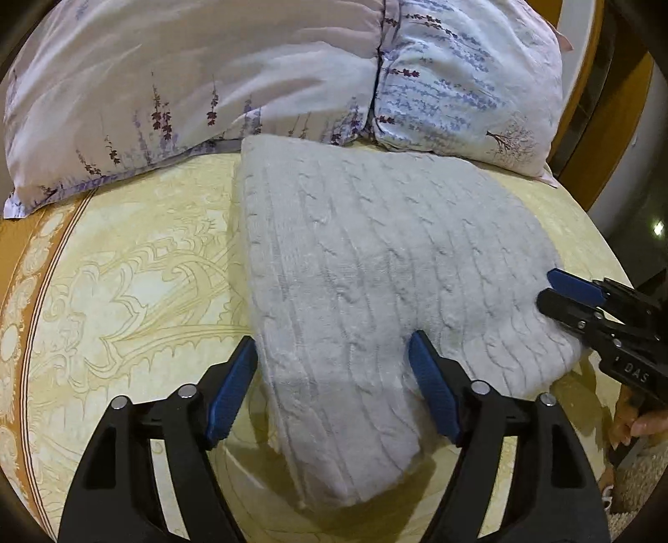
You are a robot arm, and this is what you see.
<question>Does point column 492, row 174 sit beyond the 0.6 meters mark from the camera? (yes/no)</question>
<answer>No.</answer>
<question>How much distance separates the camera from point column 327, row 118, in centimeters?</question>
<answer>23.8 centimeters.</answer>
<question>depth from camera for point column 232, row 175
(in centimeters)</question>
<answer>21.2 centimeters.</answer>
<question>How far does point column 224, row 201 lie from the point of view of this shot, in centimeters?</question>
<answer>18.8 centimeters.</answer>
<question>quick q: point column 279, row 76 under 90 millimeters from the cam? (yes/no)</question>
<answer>No.</answer>
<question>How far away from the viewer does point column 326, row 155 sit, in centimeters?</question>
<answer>16.0 centimeters.</answer>
